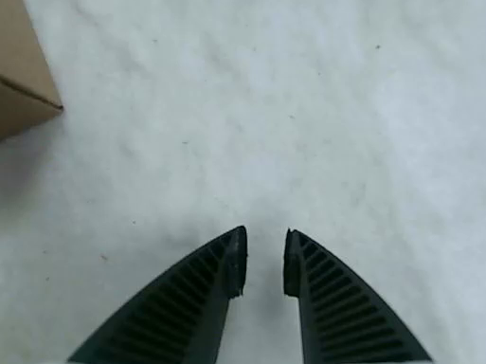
1. How far away from the viewer does the box at (1, 72) sit?
[A] 44 mm
[B] 24 mm
[C] 152 mm
[D] 82 mm
C
2. Need depth of the point at (183, 100) from the camera.
[A] 199 mm
[B] 135 mm
A
3. For the log: distance between the box at (1, 72) and the point at (189, 245)?
[A] 155 mm
[B] 95 mm
B
4. Find the depth of the point at (155, 50).
[A] 204 mm
[B] 496 mm
[C] 131 mm
[D] 318 mm
A
5. Any idea how far the point at (32, 223) is from the point at (155, 50)?
[A] 54 mm
[B] 168 mm
[C] 31 mm
[D] 95 mm
D
6. Next, the distance between the point at (374, 193) and the point at (322, 121).
[A] 12 mm
[B] 76 mm
[C] 22 mm
[D] 41 mm
D
7. What distance is the point at (208, 1) from the camera at?
[A] 596 mm
[B] 350 mm
[C] 205 mm
C
8. Depth estimate for the point at (32, 223), please.
[A] 194 mm
[B] 98 mm
A
